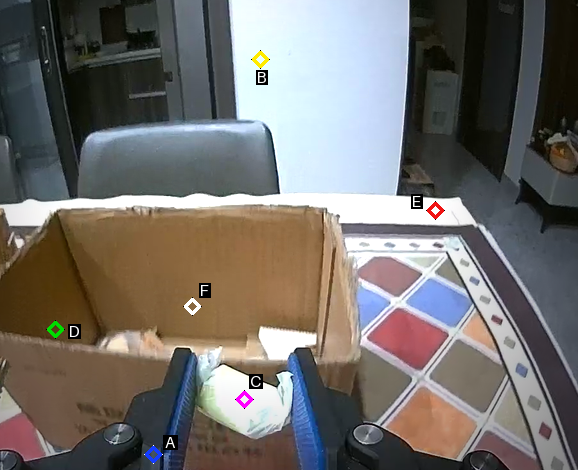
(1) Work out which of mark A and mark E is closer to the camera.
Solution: mark A
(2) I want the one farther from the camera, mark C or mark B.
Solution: mark B
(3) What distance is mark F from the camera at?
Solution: 0.344 m
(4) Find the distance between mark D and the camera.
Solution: 0.282 m
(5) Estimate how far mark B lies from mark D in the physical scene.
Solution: 1.147 m
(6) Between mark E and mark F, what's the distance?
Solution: 0.437 m
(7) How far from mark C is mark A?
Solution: 0.043 m
